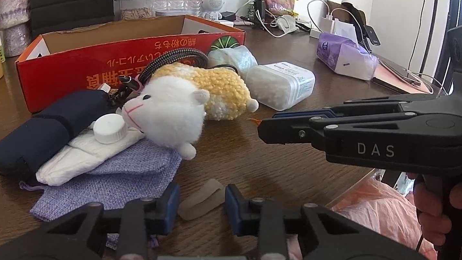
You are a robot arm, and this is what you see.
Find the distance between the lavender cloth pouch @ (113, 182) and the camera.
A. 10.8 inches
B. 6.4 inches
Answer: B
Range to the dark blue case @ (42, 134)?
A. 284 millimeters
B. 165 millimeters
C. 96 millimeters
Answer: B
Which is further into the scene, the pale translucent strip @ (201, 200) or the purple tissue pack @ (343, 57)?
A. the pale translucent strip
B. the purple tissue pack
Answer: B
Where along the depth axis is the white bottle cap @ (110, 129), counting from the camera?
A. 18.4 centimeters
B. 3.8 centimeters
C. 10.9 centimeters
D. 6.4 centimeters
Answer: A
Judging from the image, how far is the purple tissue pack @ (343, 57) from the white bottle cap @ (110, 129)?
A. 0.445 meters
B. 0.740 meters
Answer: A
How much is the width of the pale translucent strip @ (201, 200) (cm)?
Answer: 1.8 centimeters.
